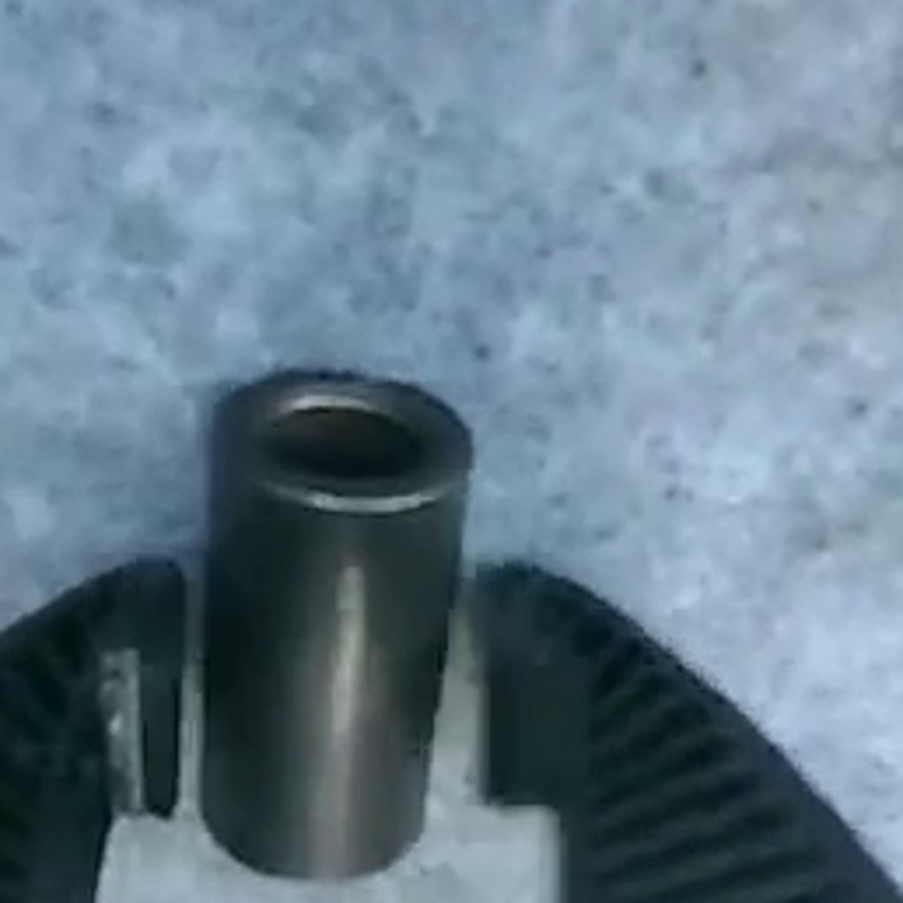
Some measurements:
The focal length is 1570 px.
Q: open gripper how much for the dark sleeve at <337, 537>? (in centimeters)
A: Approximately 1.8 centimeters.
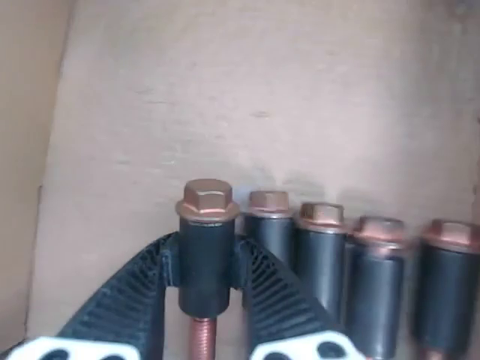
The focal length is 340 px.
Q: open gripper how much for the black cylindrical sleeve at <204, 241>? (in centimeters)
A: Approximately 1.7 centimeters.
